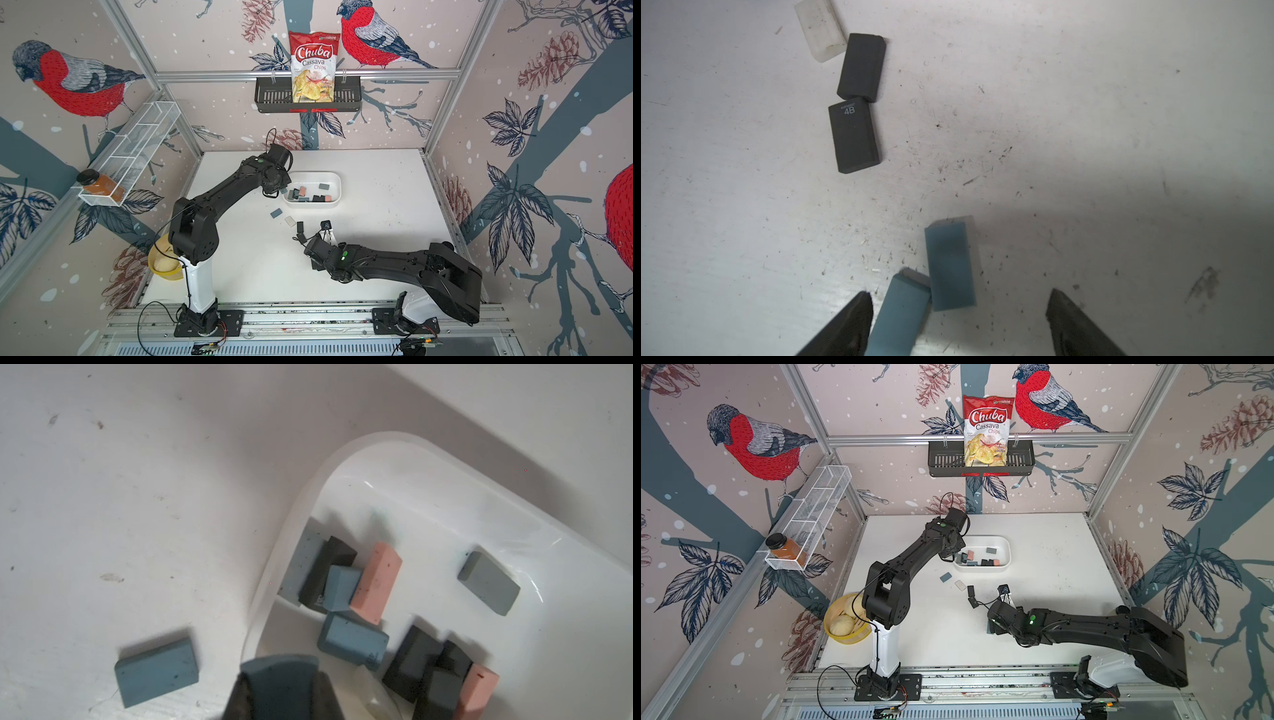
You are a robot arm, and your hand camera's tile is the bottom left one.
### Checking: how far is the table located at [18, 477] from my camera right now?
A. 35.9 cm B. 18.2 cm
B.

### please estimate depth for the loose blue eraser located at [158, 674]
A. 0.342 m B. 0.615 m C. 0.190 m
C.

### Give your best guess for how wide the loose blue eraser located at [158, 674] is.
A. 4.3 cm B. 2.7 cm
B.

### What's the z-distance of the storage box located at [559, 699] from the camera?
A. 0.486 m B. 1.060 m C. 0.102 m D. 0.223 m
D.

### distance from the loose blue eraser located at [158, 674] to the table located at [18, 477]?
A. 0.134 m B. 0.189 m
A.

